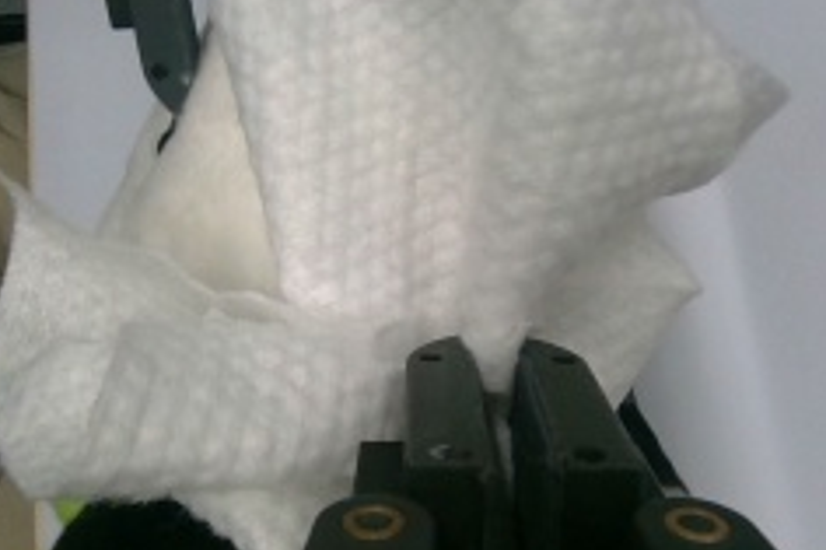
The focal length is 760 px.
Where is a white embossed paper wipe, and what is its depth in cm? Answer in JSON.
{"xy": [372, 222], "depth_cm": 12.2}
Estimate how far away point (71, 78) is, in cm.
26.3
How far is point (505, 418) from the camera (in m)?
0.114
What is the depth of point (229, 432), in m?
0.103
